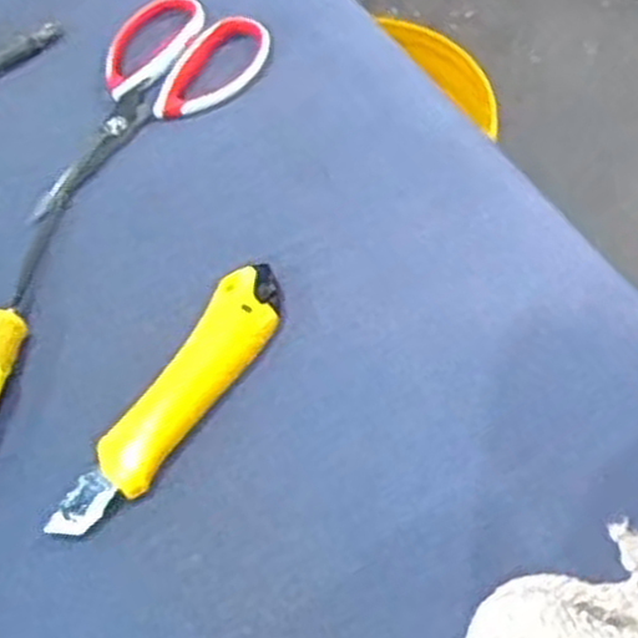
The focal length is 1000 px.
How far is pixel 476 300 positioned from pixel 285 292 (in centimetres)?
10.3

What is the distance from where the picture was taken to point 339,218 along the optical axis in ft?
1.87

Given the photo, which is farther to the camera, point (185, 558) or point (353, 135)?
point (353, 135)

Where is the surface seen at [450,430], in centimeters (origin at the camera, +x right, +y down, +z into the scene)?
(6.5, 5.5, 50.1)

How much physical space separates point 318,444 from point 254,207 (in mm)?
152

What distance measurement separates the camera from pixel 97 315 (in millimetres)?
540

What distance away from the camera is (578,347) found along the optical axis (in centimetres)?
51.2

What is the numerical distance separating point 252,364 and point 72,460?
99 millimetres

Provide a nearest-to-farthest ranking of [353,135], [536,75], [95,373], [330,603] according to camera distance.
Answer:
[330,603]
[95,373]
[353,135]
[536,75]

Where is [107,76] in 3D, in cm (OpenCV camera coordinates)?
(-13.3, -15.3, 62.7)

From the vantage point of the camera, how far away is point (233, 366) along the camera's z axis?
1.672 ft

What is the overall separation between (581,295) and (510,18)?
4.437ft

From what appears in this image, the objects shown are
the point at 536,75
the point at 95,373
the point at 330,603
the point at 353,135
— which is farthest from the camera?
the point at 536,75

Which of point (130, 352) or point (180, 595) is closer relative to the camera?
point (180, 595)

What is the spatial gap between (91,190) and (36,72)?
4.85 inches

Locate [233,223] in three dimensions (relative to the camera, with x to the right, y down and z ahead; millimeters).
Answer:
(-49, -54, 571)

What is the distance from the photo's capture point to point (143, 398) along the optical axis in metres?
0.50

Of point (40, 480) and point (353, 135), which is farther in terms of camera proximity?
point (353, 135)

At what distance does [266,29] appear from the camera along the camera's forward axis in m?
0.65

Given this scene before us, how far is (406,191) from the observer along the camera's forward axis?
22.73 inches

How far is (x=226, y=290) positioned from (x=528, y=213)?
17.6 cm

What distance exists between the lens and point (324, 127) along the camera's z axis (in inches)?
24.12

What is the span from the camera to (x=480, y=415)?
1.651ft
